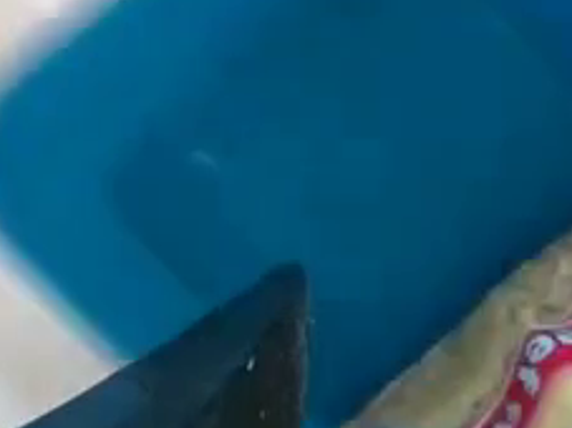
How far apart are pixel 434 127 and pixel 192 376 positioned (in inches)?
5.94

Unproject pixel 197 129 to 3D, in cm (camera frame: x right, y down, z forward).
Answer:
(-2.1, -2.2, 21.1)

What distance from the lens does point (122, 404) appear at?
0.233 ft

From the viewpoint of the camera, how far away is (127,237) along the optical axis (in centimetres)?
20.9

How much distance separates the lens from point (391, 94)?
213 mm

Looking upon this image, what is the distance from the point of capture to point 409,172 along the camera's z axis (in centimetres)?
21.3

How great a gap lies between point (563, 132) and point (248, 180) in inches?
3.38

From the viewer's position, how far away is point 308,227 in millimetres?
212

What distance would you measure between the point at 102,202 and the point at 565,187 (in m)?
0.120

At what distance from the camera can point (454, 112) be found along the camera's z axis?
21.4 centimetres

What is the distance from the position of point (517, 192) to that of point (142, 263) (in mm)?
98

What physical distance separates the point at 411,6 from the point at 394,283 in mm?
74

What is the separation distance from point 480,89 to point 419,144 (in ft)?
0.074

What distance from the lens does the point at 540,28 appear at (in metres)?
0.213

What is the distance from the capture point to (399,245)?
0.213m

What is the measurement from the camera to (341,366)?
0.210m

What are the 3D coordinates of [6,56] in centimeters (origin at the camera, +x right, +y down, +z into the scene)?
(-6.8, -3.9, 21.1)

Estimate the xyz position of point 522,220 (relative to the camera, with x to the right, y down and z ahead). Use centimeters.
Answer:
(6.4, 0.2, 21.4)
